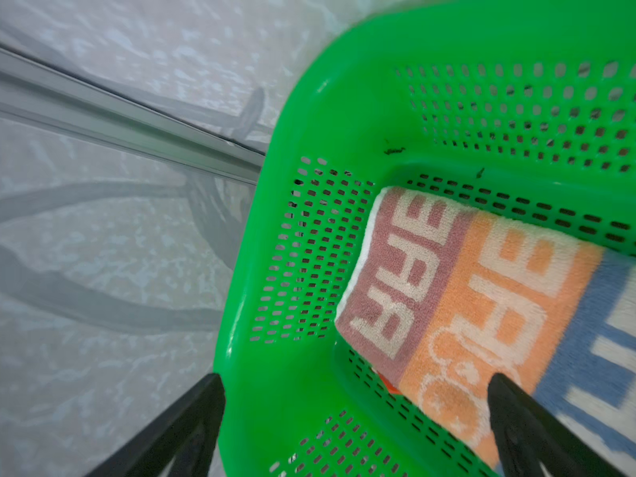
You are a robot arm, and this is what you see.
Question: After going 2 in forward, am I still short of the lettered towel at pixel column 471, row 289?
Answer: yes

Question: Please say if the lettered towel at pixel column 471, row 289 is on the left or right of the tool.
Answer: right

